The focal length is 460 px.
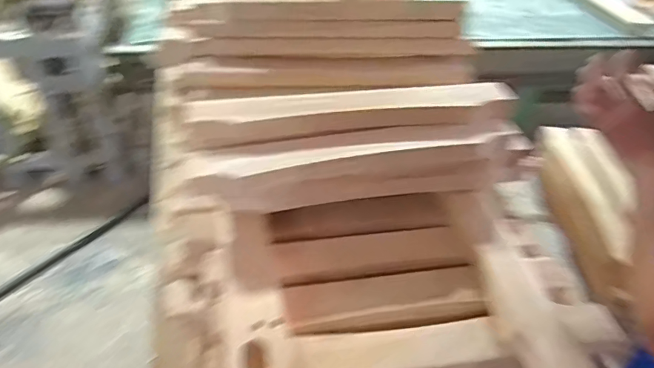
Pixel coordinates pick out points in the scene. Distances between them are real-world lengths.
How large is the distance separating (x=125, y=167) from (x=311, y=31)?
62.61 inches

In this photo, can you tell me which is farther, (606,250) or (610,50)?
(610,50)

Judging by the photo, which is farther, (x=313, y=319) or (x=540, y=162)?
(x=540, y=162)

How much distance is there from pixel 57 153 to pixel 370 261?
178.9 centimetres

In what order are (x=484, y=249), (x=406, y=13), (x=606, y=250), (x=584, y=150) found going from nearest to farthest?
(x=484, y=249) < (x=406, y=13) < (x=606, y=250) < (x=584, y=150)

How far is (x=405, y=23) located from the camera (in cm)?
82.1

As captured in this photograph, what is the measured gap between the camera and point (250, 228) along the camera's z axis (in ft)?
2.12

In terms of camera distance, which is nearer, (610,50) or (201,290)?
(201,290)

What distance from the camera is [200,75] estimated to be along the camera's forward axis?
32.22 inches

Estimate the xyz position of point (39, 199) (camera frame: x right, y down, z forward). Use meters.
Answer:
(-1.216, 0.064, 1.901)

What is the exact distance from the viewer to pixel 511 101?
0.72 m

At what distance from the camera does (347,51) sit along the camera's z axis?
0.85m

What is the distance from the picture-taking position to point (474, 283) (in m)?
0.64

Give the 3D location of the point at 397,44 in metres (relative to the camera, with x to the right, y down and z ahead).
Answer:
(0.127, -0.251, 0.836)

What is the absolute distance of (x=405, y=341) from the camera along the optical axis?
57.3cm

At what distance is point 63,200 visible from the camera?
6.423ft

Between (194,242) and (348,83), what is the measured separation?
1.296 feet

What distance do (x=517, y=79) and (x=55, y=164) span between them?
6.701 feet

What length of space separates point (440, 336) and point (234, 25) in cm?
63.1

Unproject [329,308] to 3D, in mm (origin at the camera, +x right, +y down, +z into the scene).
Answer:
(3, 164, 606)

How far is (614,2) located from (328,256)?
6.875 ft

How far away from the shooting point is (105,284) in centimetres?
174.0

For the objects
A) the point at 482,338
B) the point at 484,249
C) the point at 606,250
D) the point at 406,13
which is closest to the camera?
the point at 482,338
